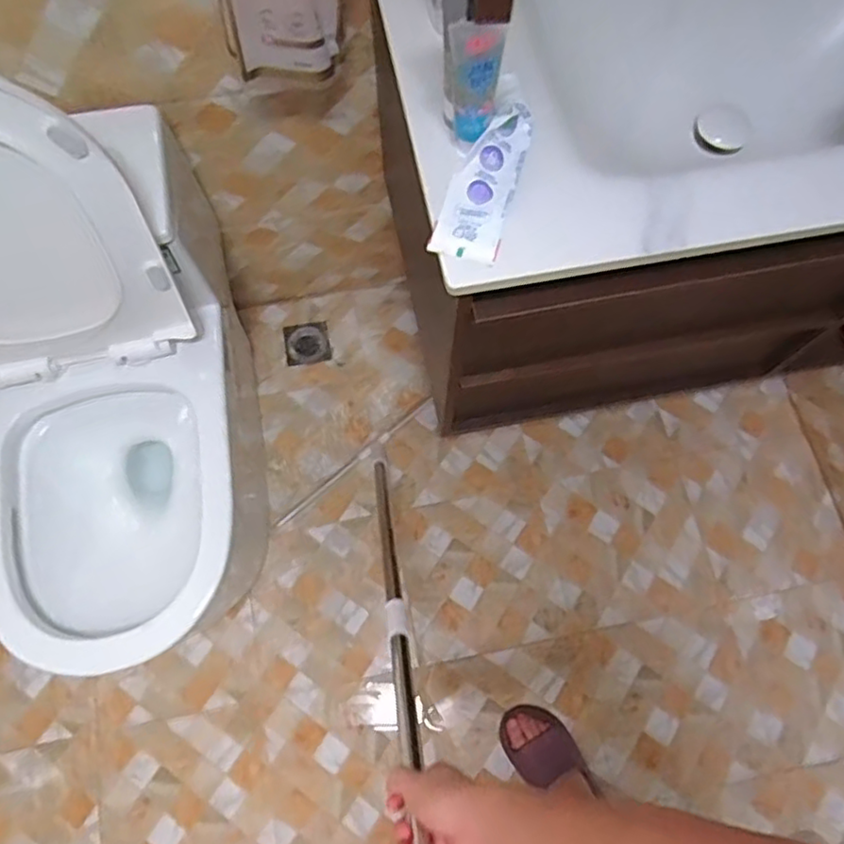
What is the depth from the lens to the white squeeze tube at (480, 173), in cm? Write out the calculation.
Opposite edges: (518, 103), (470, 260)
Physical size across the line of sight ≈ 14.1 cm
Size in pixels = √((518 - 470)² + (260 - 103)²) = 164 px
Focal length ≈ 650 px
Distance = focal length · physical size / size in pixels = 650 · 14.1 / 164 = 55.9 cm
